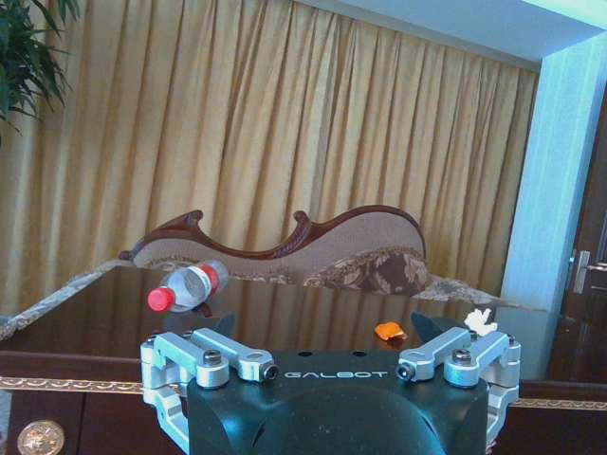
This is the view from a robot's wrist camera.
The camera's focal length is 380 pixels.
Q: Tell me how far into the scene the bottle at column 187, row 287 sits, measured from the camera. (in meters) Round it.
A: From the viewpoint of this photo, the bottle at column 187, row 287 is 0.6 meters away.
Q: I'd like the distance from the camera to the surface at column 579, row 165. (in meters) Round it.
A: The surface at column 579, row 165 appears at a camera distance of 2.1 meters.
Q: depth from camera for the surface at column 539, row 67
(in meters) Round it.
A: In camera coordinates, the surface at column 539, row 67 has a depth of 2.9 meters.
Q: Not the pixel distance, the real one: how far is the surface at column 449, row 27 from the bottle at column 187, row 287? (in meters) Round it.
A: The surface at column 449, row 27 and the bottle at column 187, row 287 are 2.5 meters apart.
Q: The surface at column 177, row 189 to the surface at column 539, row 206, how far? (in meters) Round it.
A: distance from the surface at column 177, row 189 to the surface at column 539, row 206 is roughly 2.3 meters
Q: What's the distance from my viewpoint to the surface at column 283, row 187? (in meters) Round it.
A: The z-distance from the camera to the surface at column 283, row 187 is 2.6 meters.
